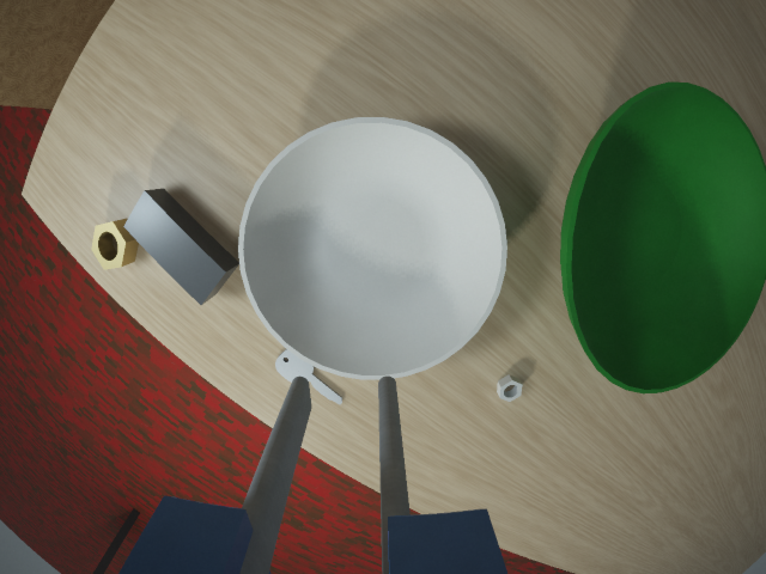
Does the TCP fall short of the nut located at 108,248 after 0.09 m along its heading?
yep
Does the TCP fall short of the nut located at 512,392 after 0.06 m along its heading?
yep
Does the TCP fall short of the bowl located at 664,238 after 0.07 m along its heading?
yep
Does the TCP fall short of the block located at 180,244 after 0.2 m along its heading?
nope
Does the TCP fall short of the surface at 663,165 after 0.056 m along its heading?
yep
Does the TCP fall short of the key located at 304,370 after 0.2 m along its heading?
nope
